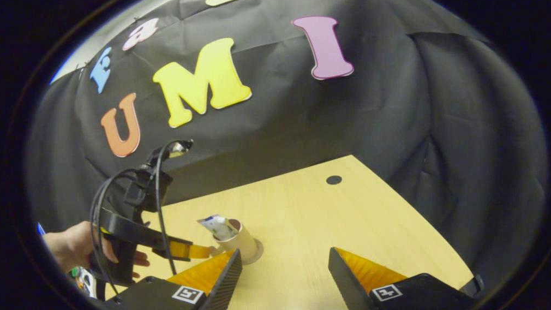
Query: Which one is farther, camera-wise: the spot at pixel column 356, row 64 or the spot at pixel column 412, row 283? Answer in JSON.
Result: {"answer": "spot at pixel column 356, row 64"}
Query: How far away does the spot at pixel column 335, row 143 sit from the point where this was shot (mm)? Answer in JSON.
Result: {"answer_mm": 684}
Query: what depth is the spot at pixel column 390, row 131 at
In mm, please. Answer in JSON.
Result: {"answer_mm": 659}
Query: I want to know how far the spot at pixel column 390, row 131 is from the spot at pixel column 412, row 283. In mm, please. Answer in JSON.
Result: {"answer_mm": 765}
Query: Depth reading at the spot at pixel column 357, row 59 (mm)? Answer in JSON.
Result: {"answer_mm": 560}
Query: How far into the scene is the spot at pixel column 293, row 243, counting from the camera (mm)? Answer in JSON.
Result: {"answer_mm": 382}
